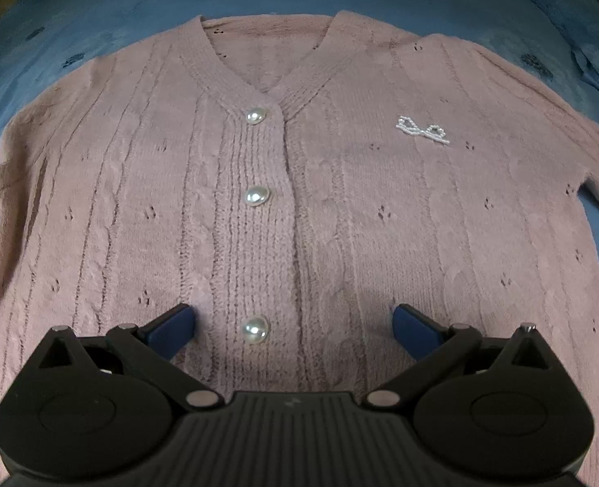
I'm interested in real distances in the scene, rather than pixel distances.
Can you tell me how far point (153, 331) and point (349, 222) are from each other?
10.8 cm

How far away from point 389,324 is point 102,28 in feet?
1.602

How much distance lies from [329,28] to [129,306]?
0.890ft

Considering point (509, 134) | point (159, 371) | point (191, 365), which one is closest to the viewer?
point (159, 371)

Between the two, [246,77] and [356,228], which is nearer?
[356,228]

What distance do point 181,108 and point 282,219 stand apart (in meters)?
0.124

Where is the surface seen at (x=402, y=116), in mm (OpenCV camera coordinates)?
(70, -86, 191)

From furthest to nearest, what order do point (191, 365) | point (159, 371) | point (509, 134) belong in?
point (509, 134) → point (191, 365) → point (159, 371)

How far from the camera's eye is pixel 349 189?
0.170m

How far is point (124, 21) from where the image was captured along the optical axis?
28.5 centimetres

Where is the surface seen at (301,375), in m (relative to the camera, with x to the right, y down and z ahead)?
(0.001, 0.060, 0.133)

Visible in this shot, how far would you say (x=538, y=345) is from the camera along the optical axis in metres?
0.075

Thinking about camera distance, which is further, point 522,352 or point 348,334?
point 348,334

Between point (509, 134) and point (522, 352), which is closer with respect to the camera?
point (522, 352)

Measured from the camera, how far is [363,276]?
15.0 cm

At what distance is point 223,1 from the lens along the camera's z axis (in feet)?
0.920

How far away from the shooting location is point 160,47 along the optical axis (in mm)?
237

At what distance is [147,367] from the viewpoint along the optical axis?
72 millimetres

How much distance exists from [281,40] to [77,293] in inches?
9.90

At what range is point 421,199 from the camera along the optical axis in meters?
0.166

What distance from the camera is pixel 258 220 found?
16.2 cm

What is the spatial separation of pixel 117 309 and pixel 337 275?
0.387ft

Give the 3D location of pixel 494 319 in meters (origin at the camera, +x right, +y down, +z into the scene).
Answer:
(0.103, 0.040, 0.138)
